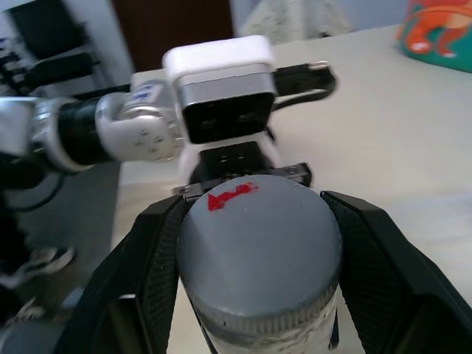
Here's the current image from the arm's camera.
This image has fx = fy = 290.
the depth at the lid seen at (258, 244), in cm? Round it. It's roughly 8 cm from the lens.
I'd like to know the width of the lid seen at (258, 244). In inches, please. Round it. Somewhere near 2 in.
